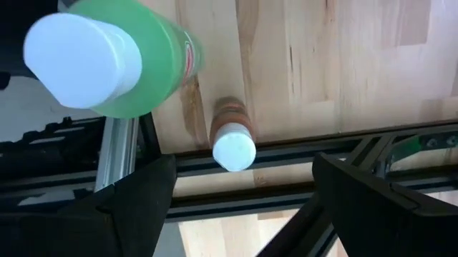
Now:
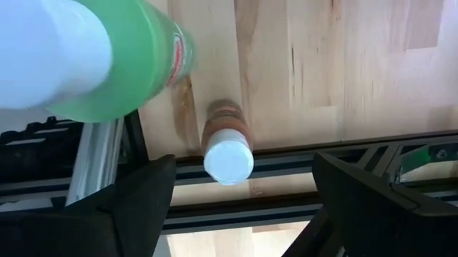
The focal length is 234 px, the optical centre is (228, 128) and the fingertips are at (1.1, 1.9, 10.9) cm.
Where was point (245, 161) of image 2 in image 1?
[248, 152]
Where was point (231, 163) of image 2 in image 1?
[235, 153]
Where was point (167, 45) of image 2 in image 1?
[181, 53]
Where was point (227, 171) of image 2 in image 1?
[232, 161]
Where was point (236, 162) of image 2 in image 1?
[240, 153]
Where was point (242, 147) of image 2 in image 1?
[246, 139]
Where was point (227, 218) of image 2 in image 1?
[233, 206]
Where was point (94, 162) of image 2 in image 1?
[115, 156]
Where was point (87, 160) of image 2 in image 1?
[110, 154]
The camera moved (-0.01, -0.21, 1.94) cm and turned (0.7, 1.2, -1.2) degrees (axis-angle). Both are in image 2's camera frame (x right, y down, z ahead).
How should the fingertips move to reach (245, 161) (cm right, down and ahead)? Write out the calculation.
Same point in image 1: (248, 152)
Lens distortion: small
Without the rotation = (248, 152) rotated by (-0.7, -1.2, 1.2) degrees = (243, 155)
Parallax in y = 155 - 161 = -6 px, too small to triangulate
Depth ≈ 12.4 cm
Right of the camera = (x - centre x) × depth / focal length = (245 - 228) × 12.4 / 234 = 0.9 cm
Down from the camera = (y - centre y) × depth / focal length = (161 - 128) × 12.4 / 234 = 1.7 cm
Offset = (right, down, depth) - fingertips = (0.9, 1.7, 12.4) - (1.1, 1.9, 10.9) = (-0.2, -0.2, 1.5) cm
Between the fingers? maybe
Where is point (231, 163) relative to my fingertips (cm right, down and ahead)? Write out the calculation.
Same point in image 1: (235, 153)
Lens distortion: small
Without the rotation = (235, 153) rotated by (-0.7, -1.2, 1.2) degrees = (230, 156)
Parallax in y = 156 - 163 = -7 px, too small to triangulate
Depth ≈ 12.4 cm
Right of the camera = (x - centre x) × depth / focal length = (231 - 228) × 12.4 / 234 = 0.2 cm
Down from the camera = (y - centre y) × depth / focal length = (163 - 128) × 12.4 / 234 = 1.9 cm
Offset = (right, down, depth) - fingertips = (0.2, 1.9, 12.4) - (1.1, 1.9, 10.9) = (-0.9, 0.0, 1.5) cm
Between the fingers? maybe
